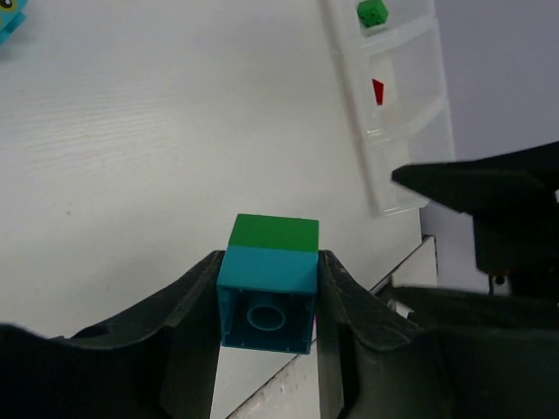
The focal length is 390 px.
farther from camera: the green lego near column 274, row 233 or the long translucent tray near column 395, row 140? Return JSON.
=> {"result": "long translucent tray"}
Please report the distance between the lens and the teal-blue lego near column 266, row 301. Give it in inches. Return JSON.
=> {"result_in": 5.0}
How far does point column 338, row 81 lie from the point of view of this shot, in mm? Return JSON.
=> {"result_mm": 524}
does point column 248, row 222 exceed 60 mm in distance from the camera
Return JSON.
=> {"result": true}
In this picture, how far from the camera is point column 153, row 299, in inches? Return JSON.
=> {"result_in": 3.7}
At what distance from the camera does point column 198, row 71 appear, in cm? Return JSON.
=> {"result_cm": 36.2}
